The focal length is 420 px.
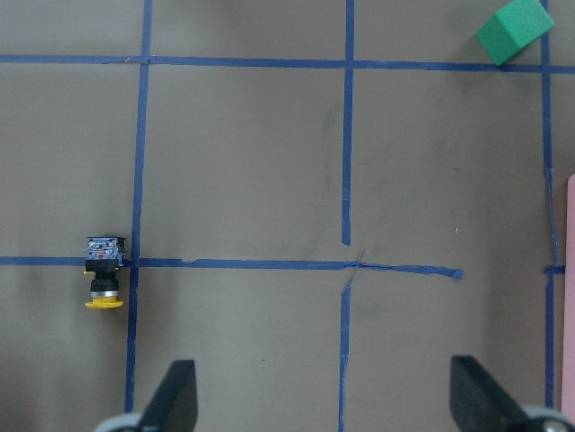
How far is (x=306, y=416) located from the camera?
47.5 cm

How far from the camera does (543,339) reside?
0.480 m

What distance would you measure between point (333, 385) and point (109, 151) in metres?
0.373

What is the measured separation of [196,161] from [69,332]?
243 millimetres

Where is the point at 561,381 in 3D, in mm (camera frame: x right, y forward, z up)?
(314, 477, -190)

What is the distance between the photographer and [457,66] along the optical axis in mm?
493

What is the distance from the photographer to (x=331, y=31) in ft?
1.619

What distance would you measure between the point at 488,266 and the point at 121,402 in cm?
44.8

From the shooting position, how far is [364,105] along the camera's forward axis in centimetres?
49.0

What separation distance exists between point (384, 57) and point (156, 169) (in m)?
0.297

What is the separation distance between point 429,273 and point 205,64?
357mm

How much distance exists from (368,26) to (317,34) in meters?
0.060

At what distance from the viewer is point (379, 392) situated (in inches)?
18.76

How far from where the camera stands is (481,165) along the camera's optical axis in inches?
19.20

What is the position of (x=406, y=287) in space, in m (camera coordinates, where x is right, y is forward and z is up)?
(0.137, 0.482, -0.082)

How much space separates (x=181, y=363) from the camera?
0.466 feet

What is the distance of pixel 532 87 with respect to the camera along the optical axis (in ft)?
1.614

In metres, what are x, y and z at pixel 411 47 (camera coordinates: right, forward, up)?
(0.146, 0.493, 0.199)
